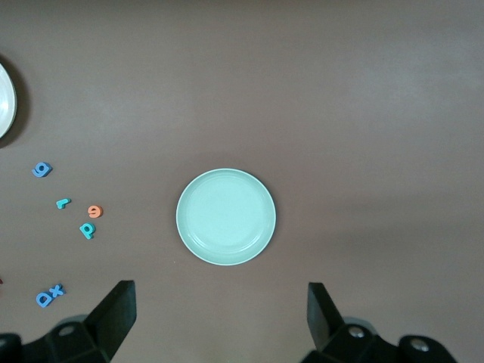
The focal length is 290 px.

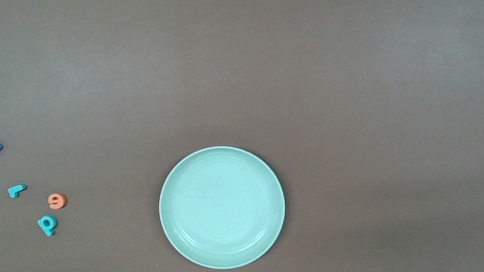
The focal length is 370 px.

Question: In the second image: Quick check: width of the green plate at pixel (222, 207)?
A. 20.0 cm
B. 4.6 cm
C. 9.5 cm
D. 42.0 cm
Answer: A

